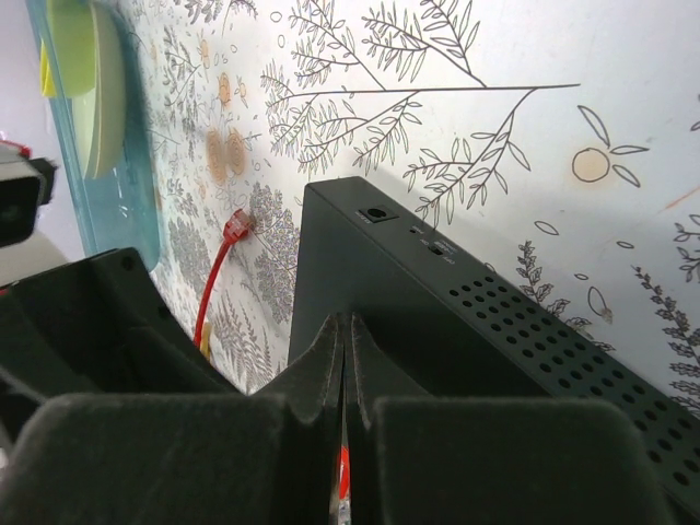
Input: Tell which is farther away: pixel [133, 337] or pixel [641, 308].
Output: Pixel [133, 337].
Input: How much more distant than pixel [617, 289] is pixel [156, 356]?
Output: 115 mm.
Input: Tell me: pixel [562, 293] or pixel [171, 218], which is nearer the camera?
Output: Pixel [562, 293].
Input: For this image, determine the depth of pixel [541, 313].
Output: 115 mm.
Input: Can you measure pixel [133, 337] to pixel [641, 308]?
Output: 216 mm.
